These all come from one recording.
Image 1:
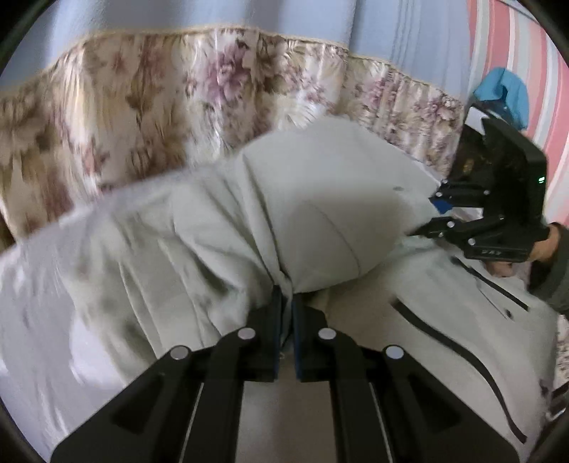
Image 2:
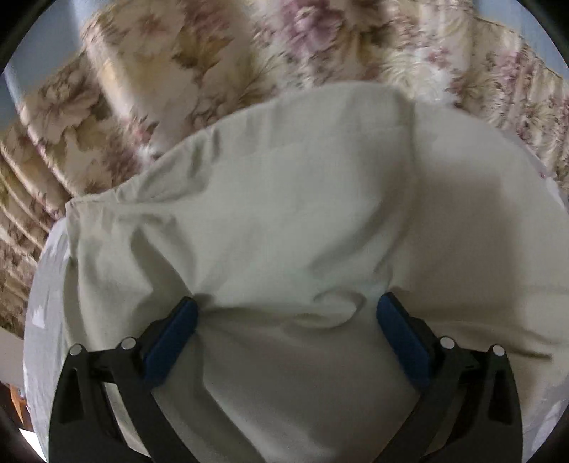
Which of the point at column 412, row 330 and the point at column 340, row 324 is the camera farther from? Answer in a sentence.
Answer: Checking the point at column 412, row 330 against the point at column 340, row 324, the farther from the camera turns out to be the point at column 340, row 324.
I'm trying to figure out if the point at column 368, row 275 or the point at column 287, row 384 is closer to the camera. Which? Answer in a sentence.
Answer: Looking at the point at column 368, row 275 and the point at column 287, row 384, what sits nearer the lens is the point at column 287, row 384.
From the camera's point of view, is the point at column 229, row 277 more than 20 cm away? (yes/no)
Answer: no
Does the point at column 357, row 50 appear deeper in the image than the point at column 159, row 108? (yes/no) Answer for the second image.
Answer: yes
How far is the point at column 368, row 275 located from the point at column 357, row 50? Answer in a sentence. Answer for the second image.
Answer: The segment joining the point at column 368, row 275 and the point at column 357, row 50 has a length of 36.7 cm.
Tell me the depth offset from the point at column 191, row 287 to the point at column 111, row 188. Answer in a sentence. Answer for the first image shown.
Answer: The additional distance from the camera to the point at column 111, row 188, beyond the point at column 191, row 287, is 11.3 cm.
